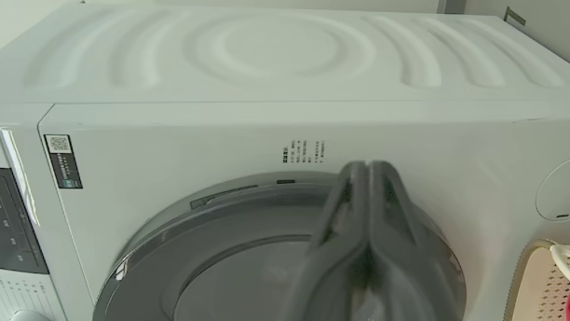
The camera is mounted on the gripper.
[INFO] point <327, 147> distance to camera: 25.1 centimeters.
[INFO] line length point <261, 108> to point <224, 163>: 3.6 centimeters.
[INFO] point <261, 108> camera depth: 26.0 centimeters.
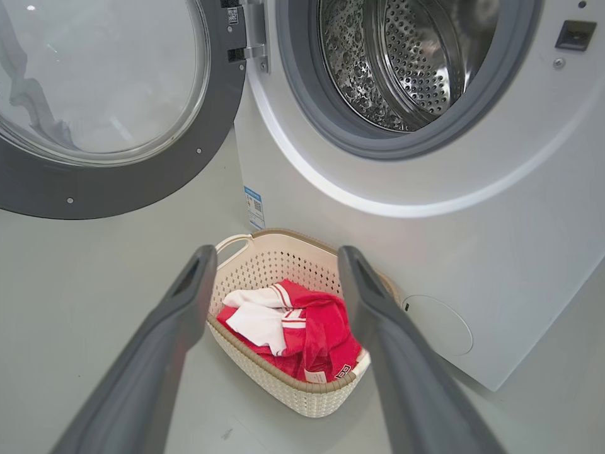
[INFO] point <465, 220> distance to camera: 39.3 centimeters.
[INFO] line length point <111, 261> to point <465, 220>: 75.0 centimeters.
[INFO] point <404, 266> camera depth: 48.5 centimeters.
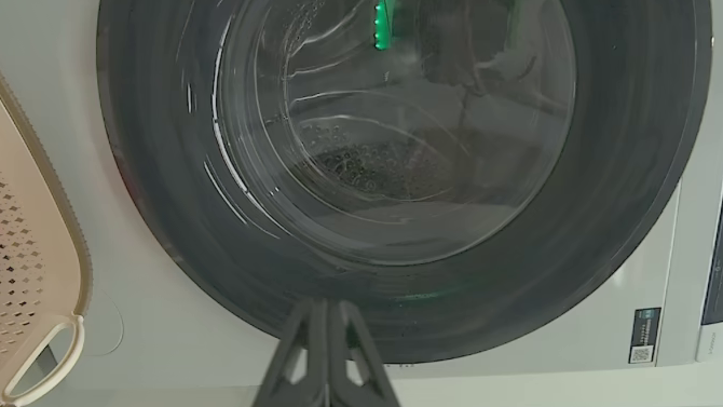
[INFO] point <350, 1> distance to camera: 46.0 centimeters.
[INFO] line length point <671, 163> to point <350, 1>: 29.3 centimeters.
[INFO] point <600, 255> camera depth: 45.4 centimeters.
